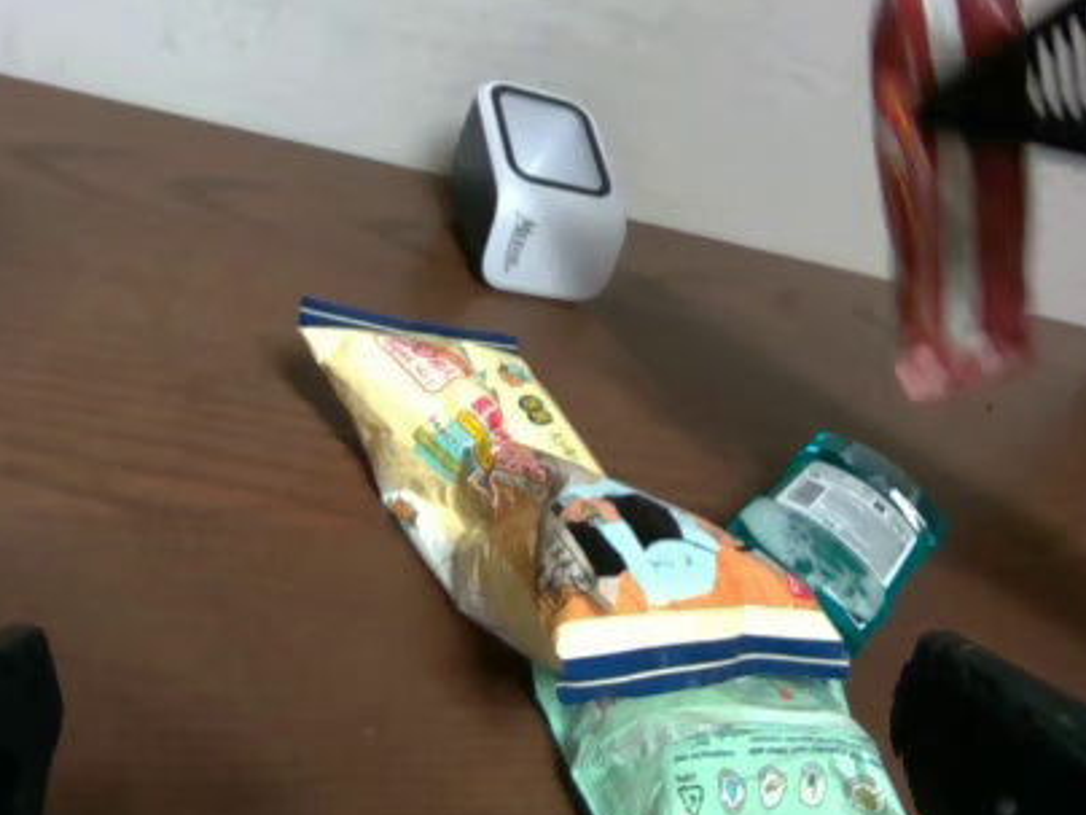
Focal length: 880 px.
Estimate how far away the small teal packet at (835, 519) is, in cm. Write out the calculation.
True size ≈ 6.6 cm
Opposite edges: (788, 474), (904, 585)
Size in pixels = √((904 - 788)² + (585 - 474)²) = 161 px
Distance = focal length · true size / size in pixels = 880 · 6.6 / 161 = 36.1 cm
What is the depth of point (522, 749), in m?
0.279
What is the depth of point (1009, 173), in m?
0.285
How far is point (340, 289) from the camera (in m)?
0.458
